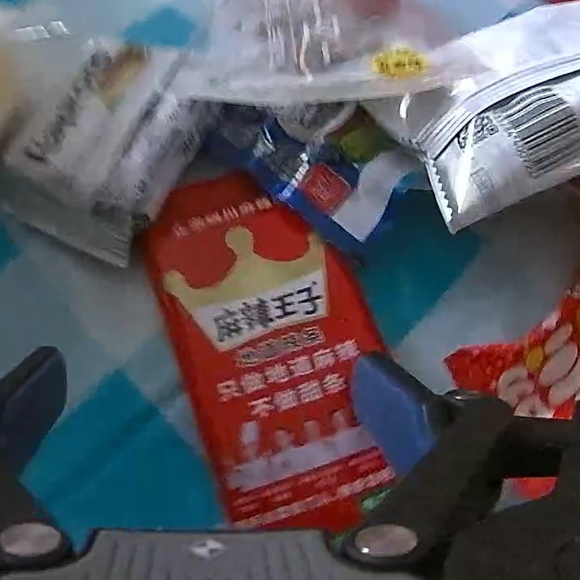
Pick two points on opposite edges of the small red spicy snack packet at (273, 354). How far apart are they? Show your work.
Real size: about 5.8 cm
Edges: (184, 384), (372, 322)
Apparent size = sqrt((372 - 184)^2 + (384 - 322)^2) = 198 px
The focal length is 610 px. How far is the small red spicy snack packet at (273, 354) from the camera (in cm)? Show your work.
Distance = focal length * real size / apparent size = 610 * 5.8 / 198 = 17.9 cm
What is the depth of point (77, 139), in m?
0.200
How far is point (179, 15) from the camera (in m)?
0.253
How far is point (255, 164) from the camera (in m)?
0.199
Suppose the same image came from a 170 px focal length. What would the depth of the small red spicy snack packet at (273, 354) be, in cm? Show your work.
Distance = focal length * real size / apparent size = 170 * 5.8 / 198 = 5.0 cm
